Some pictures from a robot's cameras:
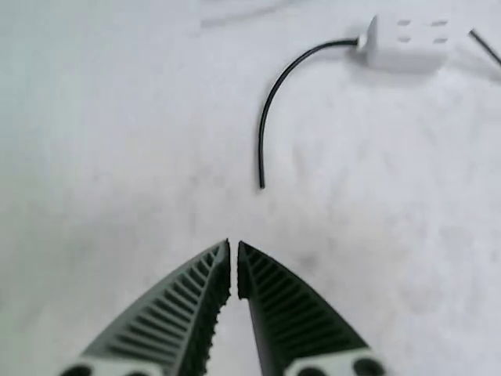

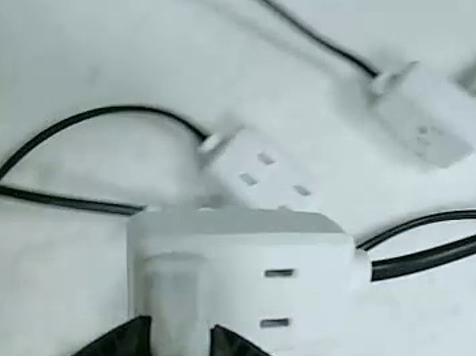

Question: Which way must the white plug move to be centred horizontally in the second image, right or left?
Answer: Left.

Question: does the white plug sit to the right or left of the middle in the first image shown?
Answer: Right.

